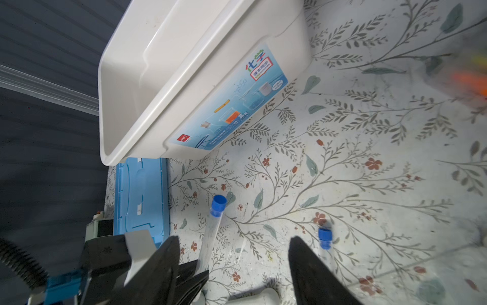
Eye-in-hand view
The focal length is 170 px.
The distance from the fingertips to the held tube at 214,224 is 4.1 inches.
